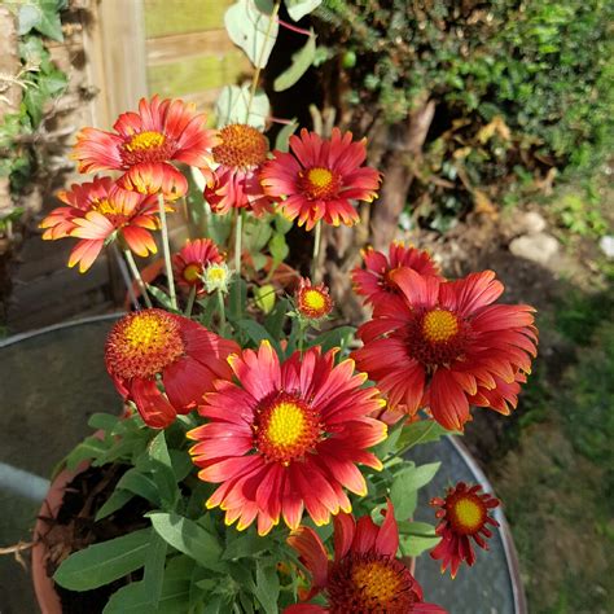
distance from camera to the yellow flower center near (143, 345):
0.387 m
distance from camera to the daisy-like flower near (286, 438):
0.379 m
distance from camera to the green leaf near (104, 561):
0.421 m
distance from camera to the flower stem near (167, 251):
0.448 m
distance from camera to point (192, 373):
0.390 m
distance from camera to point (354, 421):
0.378 m
